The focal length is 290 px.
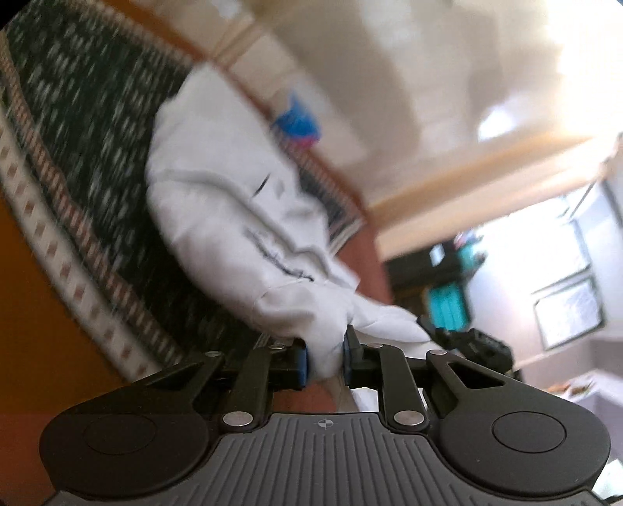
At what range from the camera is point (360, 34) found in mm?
453

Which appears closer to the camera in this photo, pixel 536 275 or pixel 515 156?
pixel 515 156

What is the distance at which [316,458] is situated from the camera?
4.8cm

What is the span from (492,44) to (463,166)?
20.04 inches

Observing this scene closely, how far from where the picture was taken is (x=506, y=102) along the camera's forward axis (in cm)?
62.9

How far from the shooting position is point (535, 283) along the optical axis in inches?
71.63

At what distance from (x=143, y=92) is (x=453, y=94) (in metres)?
0.710

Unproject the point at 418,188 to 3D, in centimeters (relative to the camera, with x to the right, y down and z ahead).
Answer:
(34.9, -27.3, 99.9)

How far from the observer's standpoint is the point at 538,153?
0.758m

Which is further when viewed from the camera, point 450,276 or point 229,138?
point 450,276

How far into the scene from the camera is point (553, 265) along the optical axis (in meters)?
1.776

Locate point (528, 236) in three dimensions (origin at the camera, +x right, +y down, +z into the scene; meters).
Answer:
(1.648, -0.222, 1.896)

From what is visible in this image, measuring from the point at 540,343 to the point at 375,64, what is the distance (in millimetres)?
2248

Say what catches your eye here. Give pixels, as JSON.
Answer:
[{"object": "white garment", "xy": [234, 218]}, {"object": "dark green patterned rug", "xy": [78, 117]}, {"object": "bright window", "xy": [565, 311]}, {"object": "orange-brown floor", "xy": [35, 311]}]

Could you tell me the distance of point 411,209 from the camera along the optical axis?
1010 millimetres

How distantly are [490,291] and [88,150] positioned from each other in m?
2.360

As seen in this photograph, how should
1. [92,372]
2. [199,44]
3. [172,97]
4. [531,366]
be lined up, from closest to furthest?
1. [92,372]
2. [172,97]
3. [199,44]
4. [531,366]

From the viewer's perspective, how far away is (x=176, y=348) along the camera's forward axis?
0.224m
